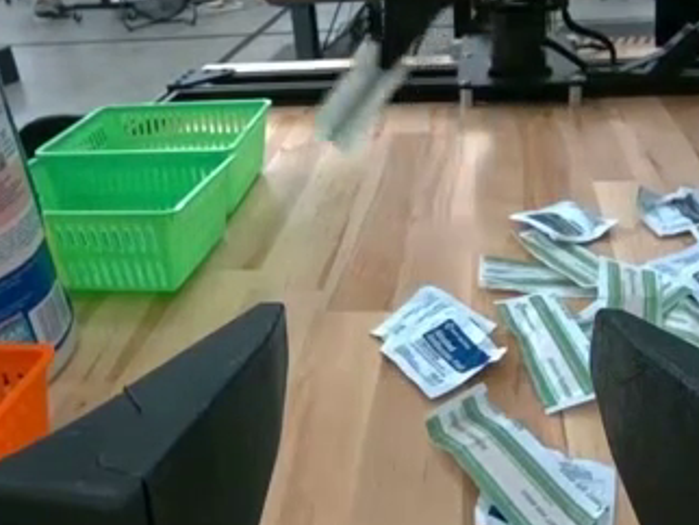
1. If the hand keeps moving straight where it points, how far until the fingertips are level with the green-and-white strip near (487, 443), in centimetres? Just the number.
15.9
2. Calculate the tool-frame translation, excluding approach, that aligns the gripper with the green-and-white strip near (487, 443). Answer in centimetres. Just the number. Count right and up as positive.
(3.2, -13.8)
